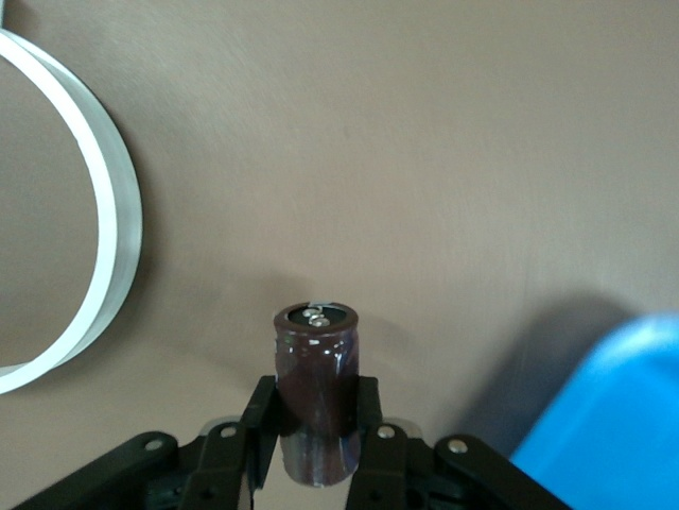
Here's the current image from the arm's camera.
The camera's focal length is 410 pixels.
**Question:** What's the end-to-end length of the capacitor? Answer in a sentence.
**Answer:** It's 2.5 in long.

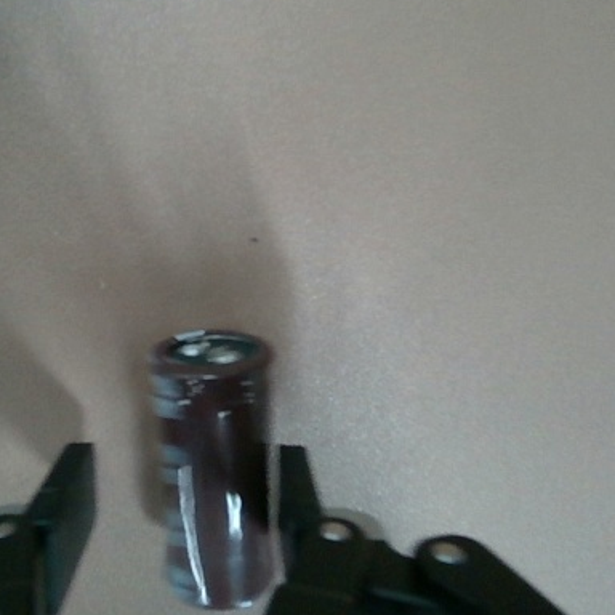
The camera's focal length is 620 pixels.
**Question:** What's the end-to-end length of the dark capacitor? Answer in a sentence.
**Answer:** It's 2.5 in long.

